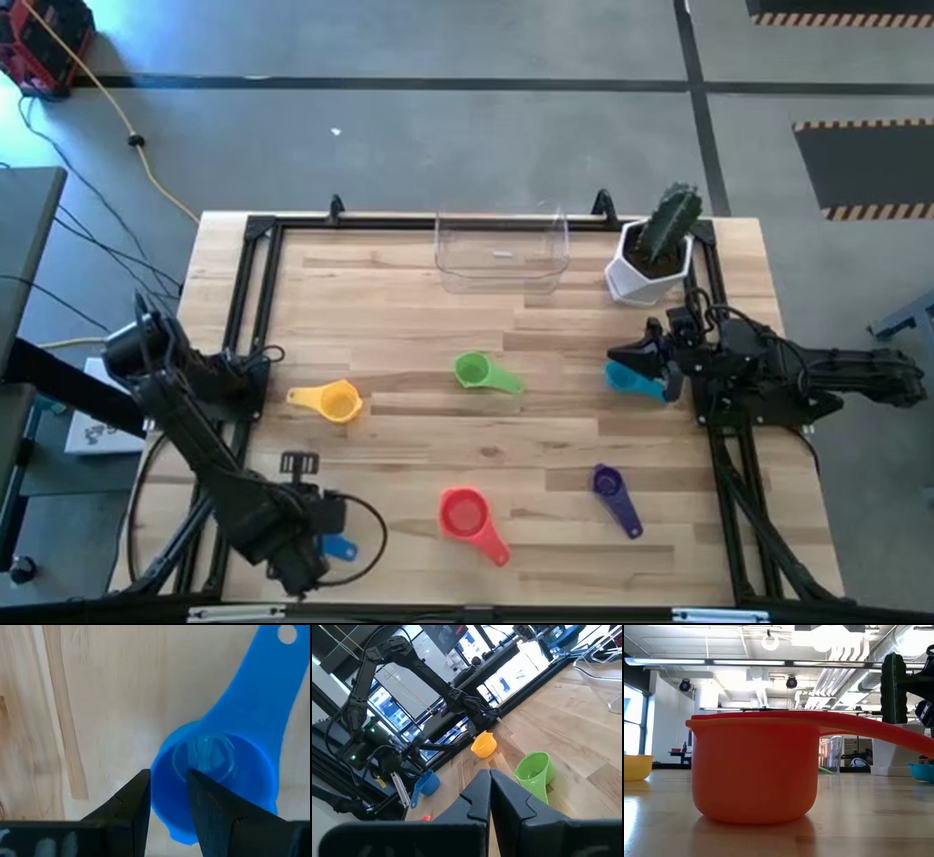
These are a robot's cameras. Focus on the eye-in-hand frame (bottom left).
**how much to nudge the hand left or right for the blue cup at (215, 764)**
Roughly 3.1 centimeters to the right for the blue cup at (215, 764).

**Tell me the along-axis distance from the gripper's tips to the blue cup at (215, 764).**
Approximately 2.7 centimeters.

